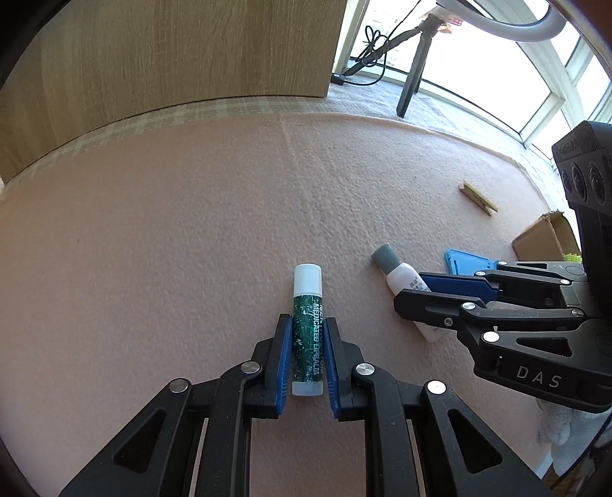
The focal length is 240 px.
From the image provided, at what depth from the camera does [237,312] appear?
12.6 centimetres

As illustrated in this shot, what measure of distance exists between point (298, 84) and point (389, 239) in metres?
0.223

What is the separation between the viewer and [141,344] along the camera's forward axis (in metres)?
0.105

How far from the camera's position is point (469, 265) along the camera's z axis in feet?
0.565

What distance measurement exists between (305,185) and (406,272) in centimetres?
9.8

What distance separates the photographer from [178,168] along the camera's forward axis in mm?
161

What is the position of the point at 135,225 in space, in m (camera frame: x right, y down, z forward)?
(-0.122, -0.025, 0.134)

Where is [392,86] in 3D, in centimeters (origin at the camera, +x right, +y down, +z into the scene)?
(16.6, -34.0, 34.5)

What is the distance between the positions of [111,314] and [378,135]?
296mm

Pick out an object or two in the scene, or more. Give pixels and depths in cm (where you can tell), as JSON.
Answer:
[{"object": "bottle", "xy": [402, 277], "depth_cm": 13.9}, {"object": "cardboard box", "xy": [547, 237]}, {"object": "pink mat", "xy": [191, 229], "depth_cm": 14.1}, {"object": "green lip balm stick", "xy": [307, 310], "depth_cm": 11.9}]

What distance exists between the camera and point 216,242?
0.141 m

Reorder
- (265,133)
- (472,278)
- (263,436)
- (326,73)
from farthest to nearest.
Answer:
(326,73) → (265,133) → (472,278) → (263,436)

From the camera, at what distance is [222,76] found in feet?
0.636

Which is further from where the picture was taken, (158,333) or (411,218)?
(411,218)

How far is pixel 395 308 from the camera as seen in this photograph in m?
0.138

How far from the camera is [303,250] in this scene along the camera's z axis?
150mm

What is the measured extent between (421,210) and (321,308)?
13.7 cm

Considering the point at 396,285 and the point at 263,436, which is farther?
the point at 396,285
